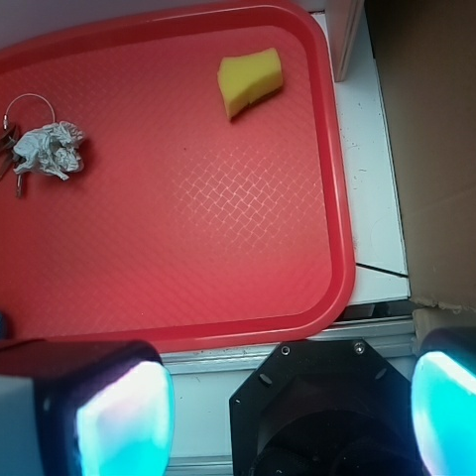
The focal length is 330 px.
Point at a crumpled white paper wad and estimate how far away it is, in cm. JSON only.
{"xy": [50, 150], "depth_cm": 27.6}
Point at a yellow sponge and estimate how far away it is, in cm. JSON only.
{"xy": [248, 82], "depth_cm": 26.5}
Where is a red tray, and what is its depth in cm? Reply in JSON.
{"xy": [326, 248], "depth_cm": 28.7}
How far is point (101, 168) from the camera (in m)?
0.295
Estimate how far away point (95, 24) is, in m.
0.291
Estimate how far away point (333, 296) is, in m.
0.278
